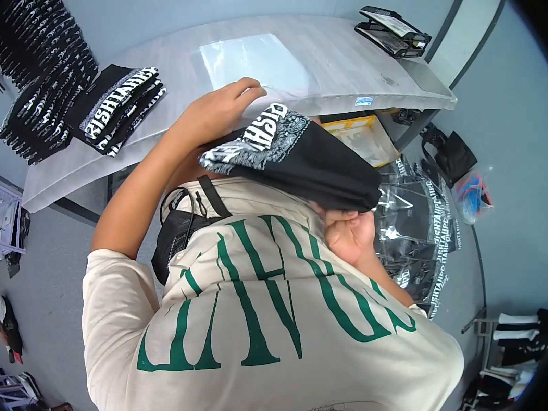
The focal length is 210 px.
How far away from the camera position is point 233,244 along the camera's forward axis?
312mm

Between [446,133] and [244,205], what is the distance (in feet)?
5.72

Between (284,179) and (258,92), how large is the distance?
16.0 centimetres

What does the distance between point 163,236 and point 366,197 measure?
379mm

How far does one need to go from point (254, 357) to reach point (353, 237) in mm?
261

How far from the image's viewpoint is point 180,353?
14.9 centimetres

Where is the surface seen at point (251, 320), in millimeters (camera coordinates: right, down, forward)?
(-22, 125, 205)

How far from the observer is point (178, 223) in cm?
39.0

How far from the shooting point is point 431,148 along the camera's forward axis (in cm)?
129.0

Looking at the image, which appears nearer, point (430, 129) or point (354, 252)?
point (354, 252)

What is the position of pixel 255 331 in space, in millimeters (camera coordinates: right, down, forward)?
(-17, 130, 189)

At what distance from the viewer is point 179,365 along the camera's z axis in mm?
138

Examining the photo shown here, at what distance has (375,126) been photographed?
1201 millimetres

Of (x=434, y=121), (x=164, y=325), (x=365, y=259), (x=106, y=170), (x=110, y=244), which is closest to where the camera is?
(x=164, y=325)

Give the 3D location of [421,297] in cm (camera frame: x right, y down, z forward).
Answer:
(77.3, 46.8, 81.8)

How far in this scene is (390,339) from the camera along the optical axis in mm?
174

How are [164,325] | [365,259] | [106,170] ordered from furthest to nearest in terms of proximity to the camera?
[106,170]
[365,259]
[164,325]

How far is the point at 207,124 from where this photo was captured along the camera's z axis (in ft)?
0.97

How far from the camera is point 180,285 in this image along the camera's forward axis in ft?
0.95

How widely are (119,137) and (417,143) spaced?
1743 mm

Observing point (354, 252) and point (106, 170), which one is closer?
point (354, 252)

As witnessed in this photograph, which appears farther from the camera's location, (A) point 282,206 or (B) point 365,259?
(A) point 282,206

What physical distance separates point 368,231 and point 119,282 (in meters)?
0.40
